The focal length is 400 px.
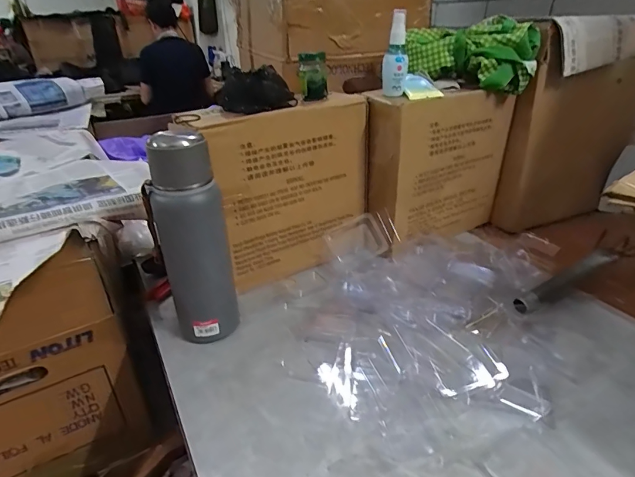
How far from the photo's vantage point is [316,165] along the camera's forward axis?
0.648 m

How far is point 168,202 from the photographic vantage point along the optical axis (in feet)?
1.523

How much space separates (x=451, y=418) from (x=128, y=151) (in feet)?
3.571

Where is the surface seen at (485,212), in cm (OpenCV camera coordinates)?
(34.8, -5.4, 84.1)

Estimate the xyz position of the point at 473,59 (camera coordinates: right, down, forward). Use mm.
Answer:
(263, -301, 681)

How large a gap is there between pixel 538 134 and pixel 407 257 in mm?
348

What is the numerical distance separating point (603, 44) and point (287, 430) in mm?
816

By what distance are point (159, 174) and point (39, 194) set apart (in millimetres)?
267

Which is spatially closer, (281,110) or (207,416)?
(207,416)

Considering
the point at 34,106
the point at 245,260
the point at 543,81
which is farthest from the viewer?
the point at 34,106

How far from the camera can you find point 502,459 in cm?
39.9

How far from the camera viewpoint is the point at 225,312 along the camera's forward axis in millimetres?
564

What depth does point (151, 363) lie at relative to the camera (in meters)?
1.153

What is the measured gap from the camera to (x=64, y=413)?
66.9 centimetres

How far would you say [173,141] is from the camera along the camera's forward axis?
1.441 ft

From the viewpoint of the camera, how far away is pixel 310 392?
481 mm

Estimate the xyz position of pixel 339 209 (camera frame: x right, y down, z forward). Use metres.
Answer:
(0.039, -0.051, 0.708)

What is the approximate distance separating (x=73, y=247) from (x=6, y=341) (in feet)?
0.539

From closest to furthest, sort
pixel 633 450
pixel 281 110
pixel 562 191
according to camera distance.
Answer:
1. pixel 633 450
2. pixel 281 110
3. pixel 562 191

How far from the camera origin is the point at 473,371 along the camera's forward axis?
0.488m

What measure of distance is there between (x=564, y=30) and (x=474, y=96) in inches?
6.87

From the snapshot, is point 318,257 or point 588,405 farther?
point 318,257
